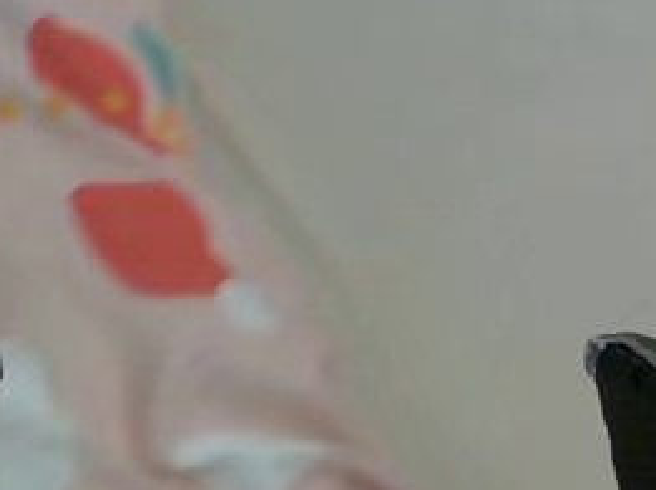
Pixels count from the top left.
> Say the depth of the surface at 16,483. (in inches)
10.6 inches
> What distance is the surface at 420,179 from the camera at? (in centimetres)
47.9 centimetres
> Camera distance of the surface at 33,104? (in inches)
13.7 inches
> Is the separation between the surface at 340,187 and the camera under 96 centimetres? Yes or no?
Yes
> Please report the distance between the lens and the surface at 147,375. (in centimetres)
29.7 centimetres
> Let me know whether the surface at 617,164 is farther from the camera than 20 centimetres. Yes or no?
Yes
